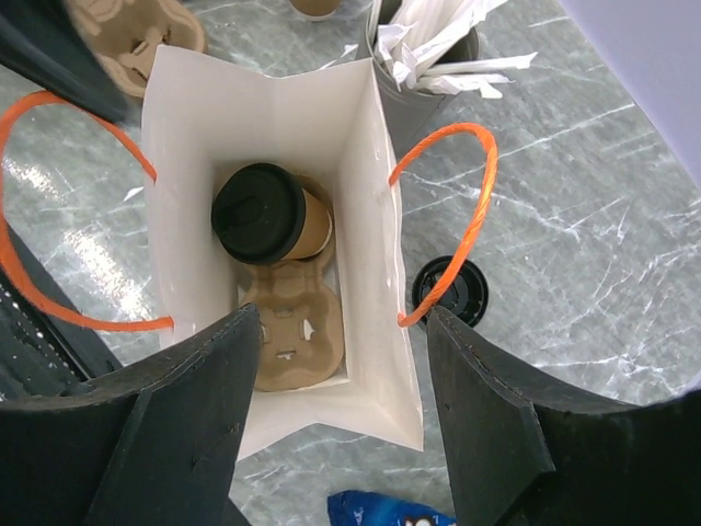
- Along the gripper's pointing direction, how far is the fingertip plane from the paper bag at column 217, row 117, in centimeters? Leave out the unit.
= 15.9
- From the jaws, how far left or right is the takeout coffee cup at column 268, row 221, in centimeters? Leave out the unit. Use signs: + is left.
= 7.1
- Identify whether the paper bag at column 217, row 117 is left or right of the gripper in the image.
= left
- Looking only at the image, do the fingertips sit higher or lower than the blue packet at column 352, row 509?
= higher
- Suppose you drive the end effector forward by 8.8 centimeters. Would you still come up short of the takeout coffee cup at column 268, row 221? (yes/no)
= yes
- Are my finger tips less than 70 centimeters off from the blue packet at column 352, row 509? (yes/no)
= yes
